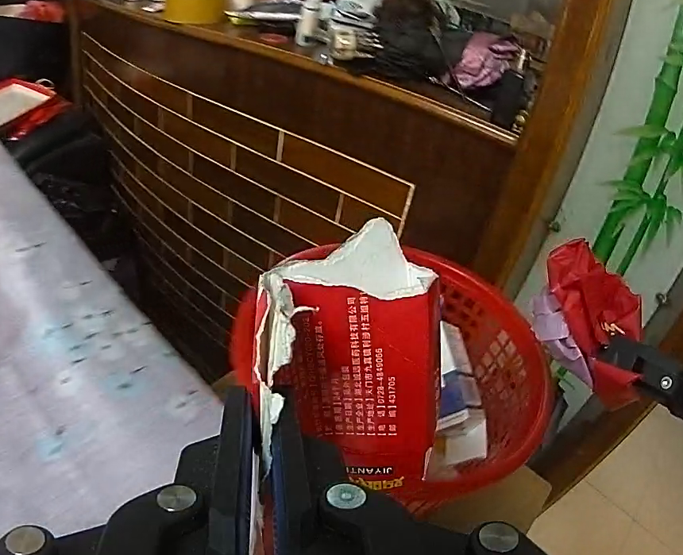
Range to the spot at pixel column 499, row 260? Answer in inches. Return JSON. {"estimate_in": 22.5}
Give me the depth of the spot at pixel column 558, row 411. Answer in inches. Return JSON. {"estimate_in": 29.6}
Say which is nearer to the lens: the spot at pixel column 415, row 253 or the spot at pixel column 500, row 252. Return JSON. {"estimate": "spot at pixel column 415, row 253"}
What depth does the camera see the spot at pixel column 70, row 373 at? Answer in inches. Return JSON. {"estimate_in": 10.5}
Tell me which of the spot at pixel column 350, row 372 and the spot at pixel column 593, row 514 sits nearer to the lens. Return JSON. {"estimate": "spot at pixel column 350, row 372"}
